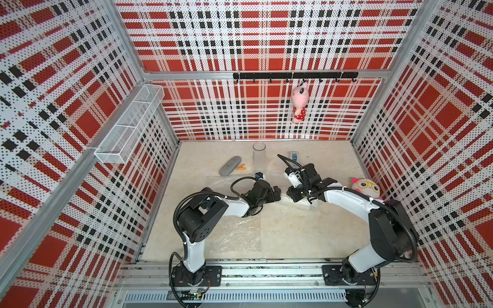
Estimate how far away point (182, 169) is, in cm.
110.4
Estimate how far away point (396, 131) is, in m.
0.901
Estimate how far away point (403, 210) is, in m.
0.471
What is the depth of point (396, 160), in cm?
90.3
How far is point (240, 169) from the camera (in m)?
1.083
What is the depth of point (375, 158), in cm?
106.9
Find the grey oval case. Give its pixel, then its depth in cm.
(230, 165), 107.4 cm
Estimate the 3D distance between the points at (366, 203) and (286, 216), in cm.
45.8
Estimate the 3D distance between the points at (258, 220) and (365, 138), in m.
0.827
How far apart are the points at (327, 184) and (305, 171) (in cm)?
10.0
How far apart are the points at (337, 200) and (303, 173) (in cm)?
16.5
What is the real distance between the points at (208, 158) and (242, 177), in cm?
36.6
